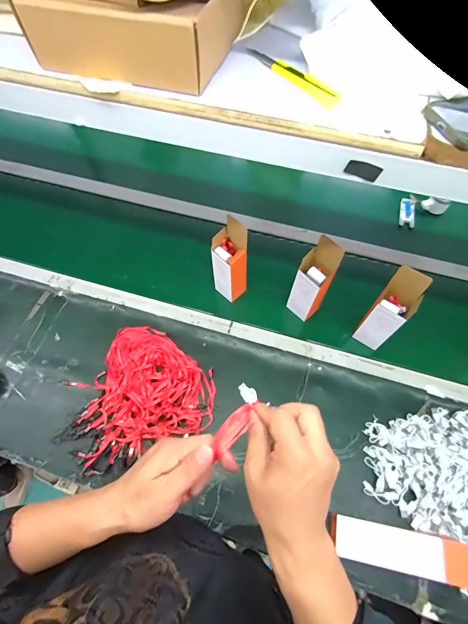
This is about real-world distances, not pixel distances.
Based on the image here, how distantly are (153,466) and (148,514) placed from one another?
0.138 feet

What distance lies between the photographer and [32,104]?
0.44 meters

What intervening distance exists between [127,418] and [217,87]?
629 mm

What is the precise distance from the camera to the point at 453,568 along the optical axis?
0.58 metres

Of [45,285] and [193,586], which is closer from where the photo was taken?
[193,586]

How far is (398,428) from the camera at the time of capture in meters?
0.72

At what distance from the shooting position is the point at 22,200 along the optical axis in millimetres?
1098

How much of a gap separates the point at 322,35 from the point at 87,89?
280mm

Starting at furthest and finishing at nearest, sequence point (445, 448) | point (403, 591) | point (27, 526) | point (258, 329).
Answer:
point (258, 329) > point (445, 448) > point (403, 591) > point (27, 526)

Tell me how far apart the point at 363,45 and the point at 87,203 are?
3.065 feet

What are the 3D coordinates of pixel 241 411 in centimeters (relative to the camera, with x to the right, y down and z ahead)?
(0.8, 10.9, 36.3)

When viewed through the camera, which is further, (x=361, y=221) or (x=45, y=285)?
(x=361, y=221)

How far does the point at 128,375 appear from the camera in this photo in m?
0.77

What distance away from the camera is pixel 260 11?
443 millimetres

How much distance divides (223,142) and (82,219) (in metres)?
0.84

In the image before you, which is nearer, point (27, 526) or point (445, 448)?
point (27, 526)

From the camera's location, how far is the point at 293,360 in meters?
0.80

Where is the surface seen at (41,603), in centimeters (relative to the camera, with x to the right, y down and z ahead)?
(-15.6, 23.6, 26.9)

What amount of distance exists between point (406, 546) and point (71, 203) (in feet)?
4.00

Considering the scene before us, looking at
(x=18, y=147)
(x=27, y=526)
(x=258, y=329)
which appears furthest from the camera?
(x=18, y=147)

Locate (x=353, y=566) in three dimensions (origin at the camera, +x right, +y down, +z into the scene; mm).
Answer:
(202, 431, 563)

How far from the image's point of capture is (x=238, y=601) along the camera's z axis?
1.150 feet

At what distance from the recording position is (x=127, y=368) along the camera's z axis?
776 millimetres
